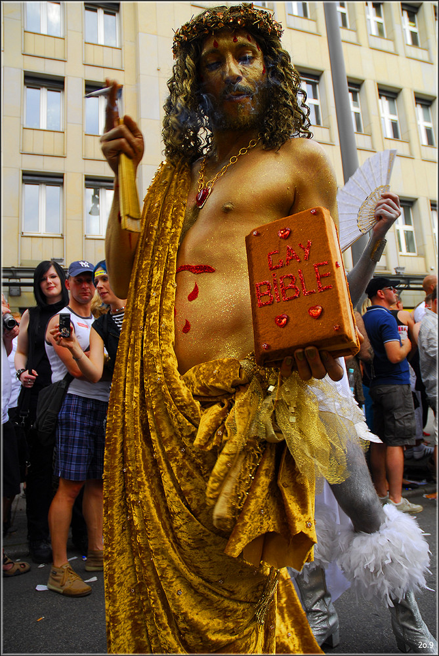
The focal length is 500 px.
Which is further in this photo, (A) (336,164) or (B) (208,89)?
(A) (336,164)

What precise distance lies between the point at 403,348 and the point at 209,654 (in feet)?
11.7

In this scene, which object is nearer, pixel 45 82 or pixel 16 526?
pixel 16 526

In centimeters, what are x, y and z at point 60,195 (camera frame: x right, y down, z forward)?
(-306, -255, 952)

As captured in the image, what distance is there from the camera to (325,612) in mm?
2178

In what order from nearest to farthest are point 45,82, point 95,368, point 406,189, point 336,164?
1. point 95,368
2. point 45,82
3. point 336,164
4. point 406,189

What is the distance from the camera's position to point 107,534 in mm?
1385

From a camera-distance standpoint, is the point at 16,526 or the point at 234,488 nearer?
the point at 234,488

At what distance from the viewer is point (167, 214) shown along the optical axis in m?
1.61

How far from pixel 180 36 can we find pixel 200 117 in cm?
26

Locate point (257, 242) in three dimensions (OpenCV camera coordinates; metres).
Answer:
(0.09, -0.21, 1.21)

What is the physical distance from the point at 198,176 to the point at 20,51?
32.8 feet

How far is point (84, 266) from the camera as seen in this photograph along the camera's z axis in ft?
12.3

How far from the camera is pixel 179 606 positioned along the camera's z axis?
123 cm

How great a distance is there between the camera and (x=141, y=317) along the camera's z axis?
1.49 m

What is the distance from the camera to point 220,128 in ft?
5.51

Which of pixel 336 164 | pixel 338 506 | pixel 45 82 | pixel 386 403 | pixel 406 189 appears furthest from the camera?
pixel 406 189

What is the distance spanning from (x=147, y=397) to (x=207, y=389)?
18 cm

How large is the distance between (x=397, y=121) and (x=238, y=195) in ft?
45.3

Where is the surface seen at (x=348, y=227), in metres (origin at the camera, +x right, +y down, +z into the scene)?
(0.67, -0.52, 2.59)

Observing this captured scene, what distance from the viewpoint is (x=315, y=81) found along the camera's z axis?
11711 mm

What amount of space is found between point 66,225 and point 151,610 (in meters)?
8.50

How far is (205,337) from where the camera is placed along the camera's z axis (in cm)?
142
